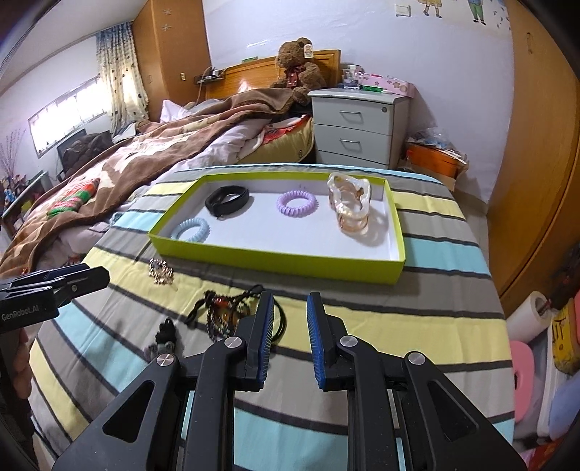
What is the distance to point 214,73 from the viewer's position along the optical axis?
1520 mm

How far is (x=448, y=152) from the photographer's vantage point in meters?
0.88

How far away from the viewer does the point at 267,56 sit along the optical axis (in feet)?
4.23

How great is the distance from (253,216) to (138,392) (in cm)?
25.0

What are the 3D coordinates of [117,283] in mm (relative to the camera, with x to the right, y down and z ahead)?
(-218, 51, 220)

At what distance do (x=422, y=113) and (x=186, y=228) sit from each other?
1.33 m

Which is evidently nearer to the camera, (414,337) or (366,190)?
(414,337)

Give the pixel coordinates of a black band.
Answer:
[227,200]

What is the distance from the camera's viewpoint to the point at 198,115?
1.19 m

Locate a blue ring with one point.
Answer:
(191, 230)

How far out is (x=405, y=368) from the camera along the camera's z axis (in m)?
0.06

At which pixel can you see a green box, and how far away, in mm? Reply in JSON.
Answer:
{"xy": [276, 263], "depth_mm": 201}

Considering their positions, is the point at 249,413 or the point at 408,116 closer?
the point at 249,413

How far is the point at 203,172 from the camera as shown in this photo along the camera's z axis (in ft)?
1.38

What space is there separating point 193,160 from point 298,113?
679mm

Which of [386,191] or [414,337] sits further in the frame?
[386,191]

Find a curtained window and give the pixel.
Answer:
(69, 112)

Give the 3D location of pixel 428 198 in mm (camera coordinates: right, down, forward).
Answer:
(212, -69, 285)

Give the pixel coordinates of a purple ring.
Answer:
(295, 203)

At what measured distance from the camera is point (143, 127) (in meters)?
1.51

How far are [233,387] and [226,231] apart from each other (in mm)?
222

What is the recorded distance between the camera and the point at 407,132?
1.02m
